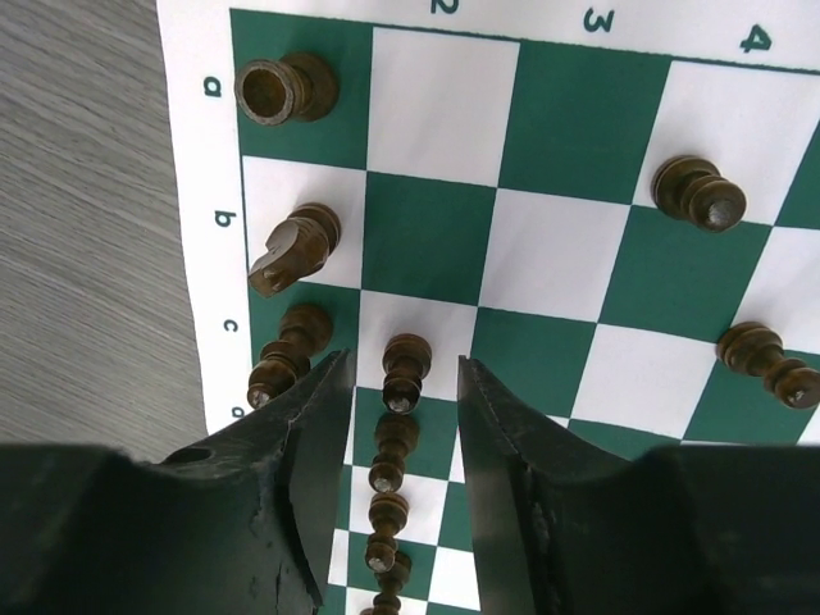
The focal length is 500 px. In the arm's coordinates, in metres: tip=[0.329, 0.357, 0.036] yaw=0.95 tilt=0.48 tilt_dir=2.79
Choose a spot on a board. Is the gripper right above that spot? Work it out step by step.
Board: at (491, 146)
Going straight down, the gripper lands at: (402, 367)
Error right in the image: about 0.022 m
Error up in the image: about 0.062 m
Image right, in the arm's axes = (cos(yaw), sin(yaw)) = (cos(0.95), sin(0.95)) = (0.582, 0.813)
Image up, in the arm's axes = (-sin(yaw), cos(yaw)) = (-0.813, 0.582)
Move = error right * image right + error up * image up = 0.022 * (0.582, 0.813) + 0.062 * (-0.813, 0.582) = (-0.038, 0.054) m
New position = tip + move = (0.329, 0.357) + (-0.038, 0.054) = (0.291, 0.411) m
Distance to move = sqrt((-0.038)^2 + 0.054^2) = 0.066 m
Lined up (within 0.02 m)? 0.066 >= 0.02, so no
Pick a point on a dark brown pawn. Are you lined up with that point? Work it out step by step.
Dark brown pawn: at (689, 191)
Going straight down, the gripper lands at: (402, 367)
Error right in the image: about 0.068 m
Error up in the image: about 0.055 m
Image right, in the arm's axes = (cos(yaw), sin(yaw)) = (cos(0.95), sin(0.95)) = (0.582, 0.813)
Image up, in the arm's axes = (-sin(yaw), cos(yaw)) = (-0.813, 0.582)
Move = error right * image right + error up * image up = 0.068 * (0.582, 0.813) + 0.055 * (-0.813, 0.582) = (-0.005, 0.087) m
New position = tip + move = (0.329, 0.357) + (-0.005, 0.087) = (0.324, 0.444) m
Distance to move = sqrt((-0.005)^2 + 0.087^2) = 0.087 m
Lined up (within 0.02 m)? 0.087 >= 0.02, so no
